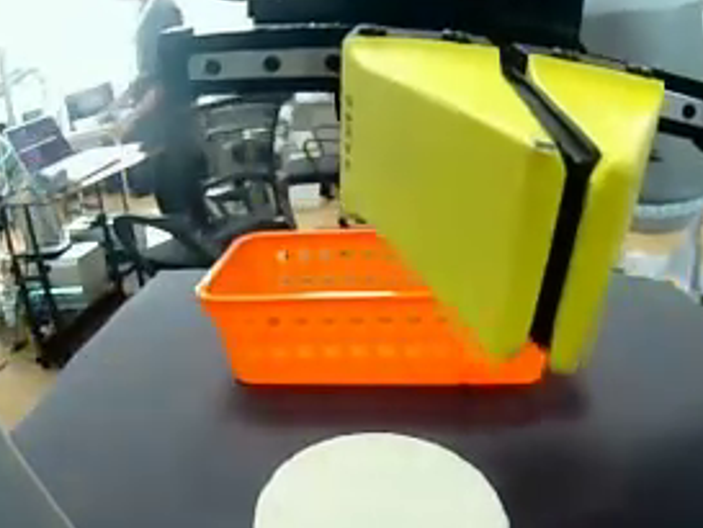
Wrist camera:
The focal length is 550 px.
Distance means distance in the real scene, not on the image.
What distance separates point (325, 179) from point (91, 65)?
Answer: about 417 cm
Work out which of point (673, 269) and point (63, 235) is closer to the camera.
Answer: point (673, 269)
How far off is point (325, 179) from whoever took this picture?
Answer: about 254 cm
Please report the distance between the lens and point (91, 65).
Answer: about 518 cm
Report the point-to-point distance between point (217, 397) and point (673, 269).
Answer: about 238 cm
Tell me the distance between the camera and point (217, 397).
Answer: about 44 cm
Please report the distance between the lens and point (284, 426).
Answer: about 40 cm
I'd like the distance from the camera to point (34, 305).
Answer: about 218 cm
